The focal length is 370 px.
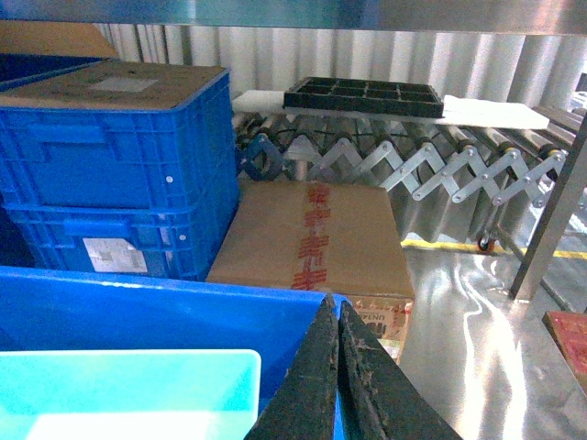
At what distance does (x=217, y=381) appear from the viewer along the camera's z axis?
1.405 ft

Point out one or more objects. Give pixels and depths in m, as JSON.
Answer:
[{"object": "taped cardboard carton", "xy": [316, 239], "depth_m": 0.793}, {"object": "black tray", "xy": [363, 95], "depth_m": 1.157}, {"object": "roller conveyor", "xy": [440, 170], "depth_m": 1.026}]

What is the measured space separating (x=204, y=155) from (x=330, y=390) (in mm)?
633

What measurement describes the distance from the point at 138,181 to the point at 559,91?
5.510 ft

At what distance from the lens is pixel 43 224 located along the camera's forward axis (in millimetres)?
609

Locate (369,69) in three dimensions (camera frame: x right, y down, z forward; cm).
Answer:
(30.7, -68.2, 155.9)

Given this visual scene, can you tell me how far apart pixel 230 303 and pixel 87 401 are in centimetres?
22.6

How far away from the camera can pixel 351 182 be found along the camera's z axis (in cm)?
105.8

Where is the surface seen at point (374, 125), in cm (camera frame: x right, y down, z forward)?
(24.2, -32.5, 114.8)

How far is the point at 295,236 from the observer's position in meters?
0.801

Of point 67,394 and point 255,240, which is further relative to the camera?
point 255,240

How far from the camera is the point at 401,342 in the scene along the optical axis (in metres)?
0.715

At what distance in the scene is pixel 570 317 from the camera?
3.089 feet

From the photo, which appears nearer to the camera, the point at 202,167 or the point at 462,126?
the point at 202,167

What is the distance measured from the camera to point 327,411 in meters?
0.064

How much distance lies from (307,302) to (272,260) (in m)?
0.339

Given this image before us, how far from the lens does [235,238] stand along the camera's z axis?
789 millimetres
